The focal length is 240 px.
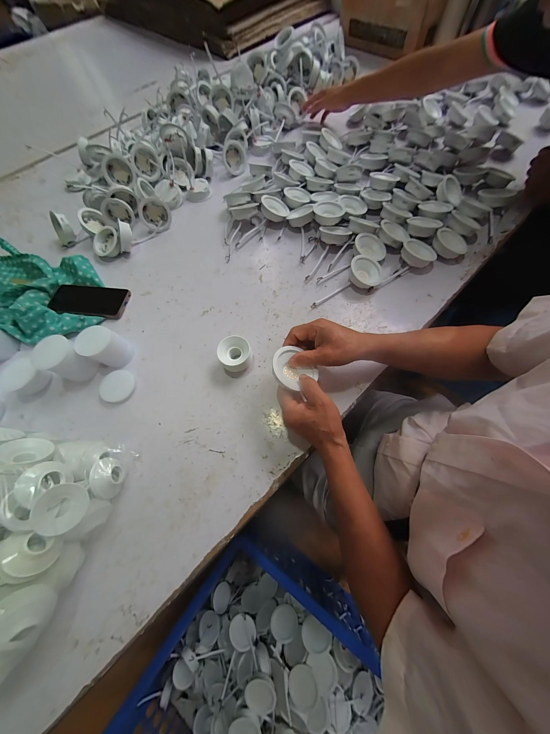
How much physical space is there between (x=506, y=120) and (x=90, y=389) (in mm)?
1275

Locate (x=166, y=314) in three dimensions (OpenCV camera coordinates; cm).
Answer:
(-23.3, -11.3, 51.2)

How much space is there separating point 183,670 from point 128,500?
30.20 inches

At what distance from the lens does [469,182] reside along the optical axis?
1.916 feet

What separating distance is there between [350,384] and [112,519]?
1.409 feet

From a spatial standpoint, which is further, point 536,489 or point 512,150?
point 512,150

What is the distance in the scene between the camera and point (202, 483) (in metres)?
0.38

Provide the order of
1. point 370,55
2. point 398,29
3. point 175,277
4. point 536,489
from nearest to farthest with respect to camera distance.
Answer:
point 536,489 → point 175,277 → point 398,29 → point 370,55

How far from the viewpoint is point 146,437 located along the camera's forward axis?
0.41m

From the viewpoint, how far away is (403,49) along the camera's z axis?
2.835 ft

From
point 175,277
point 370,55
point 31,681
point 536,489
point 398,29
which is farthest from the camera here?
point 370,55

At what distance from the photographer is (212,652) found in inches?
25.80

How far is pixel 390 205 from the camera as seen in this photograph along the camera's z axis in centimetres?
55.7

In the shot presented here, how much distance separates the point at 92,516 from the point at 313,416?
0.33m

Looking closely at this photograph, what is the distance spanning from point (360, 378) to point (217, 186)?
66.5 cm

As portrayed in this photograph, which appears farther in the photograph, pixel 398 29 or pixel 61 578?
pixel 398 29

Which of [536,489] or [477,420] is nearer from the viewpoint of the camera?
[536,489]

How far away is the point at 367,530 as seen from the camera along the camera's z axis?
0.28m

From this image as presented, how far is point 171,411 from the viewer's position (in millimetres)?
423

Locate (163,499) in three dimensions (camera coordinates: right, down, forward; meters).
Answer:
(-0.172, 0.205, 0.370)

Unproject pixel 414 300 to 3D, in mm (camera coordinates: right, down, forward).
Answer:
(283, -136, 487)

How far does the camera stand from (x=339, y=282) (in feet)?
1.69

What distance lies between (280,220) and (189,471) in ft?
1.88
